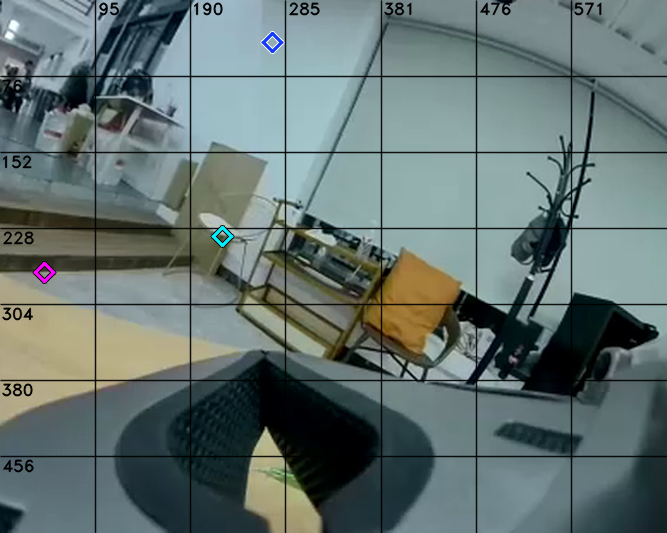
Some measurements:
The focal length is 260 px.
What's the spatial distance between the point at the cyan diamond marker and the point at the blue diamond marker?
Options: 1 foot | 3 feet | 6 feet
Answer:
6 feet
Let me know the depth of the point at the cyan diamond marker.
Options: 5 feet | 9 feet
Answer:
5 feet
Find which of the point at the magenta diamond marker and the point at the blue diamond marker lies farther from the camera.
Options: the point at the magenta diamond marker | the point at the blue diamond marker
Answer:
the point at the blue diamond marker
